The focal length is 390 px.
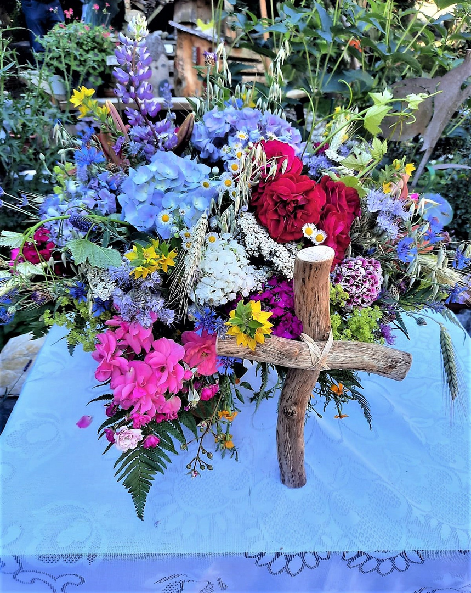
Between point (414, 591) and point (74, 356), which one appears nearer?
point (414, 591)

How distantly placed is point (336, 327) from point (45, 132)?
216cm

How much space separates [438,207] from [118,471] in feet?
3.12

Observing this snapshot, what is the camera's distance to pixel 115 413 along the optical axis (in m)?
0.77

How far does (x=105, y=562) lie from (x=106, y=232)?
607 millimetres

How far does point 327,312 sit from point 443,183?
190cm

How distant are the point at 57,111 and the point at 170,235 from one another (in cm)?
202

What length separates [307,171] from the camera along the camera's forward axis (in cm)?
85

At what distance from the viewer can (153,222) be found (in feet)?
2.26

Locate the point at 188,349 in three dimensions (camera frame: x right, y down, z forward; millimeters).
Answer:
(-86, 97, 721)

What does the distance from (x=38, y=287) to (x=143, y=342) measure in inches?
9.8

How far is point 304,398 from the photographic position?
2.56 feet

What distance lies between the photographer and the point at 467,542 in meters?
0.76

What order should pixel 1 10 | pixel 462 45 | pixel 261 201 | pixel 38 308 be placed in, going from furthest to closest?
1. pixel 1 10
2. pixel 462 45
3. pixel 38 308
4. pixel 261 201

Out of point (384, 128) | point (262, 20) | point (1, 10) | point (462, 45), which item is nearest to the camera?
point (384, 128)

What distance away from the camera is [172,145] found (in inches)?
29.7

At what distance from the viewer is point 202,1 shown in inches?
116

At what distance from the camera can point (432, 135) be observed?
1159 mm

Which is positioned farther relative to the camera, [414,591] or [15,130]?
[15,130]

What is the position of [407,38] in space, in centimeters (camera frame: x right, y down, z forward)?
(60, -91, 138)

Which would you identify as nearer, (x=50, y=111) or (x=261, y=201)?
(x=261, y=201)

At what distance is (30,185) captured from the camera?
2.10 m

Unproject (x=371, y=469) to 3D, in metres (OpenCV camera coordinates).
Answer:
(0.31, 0.40, 0.91)
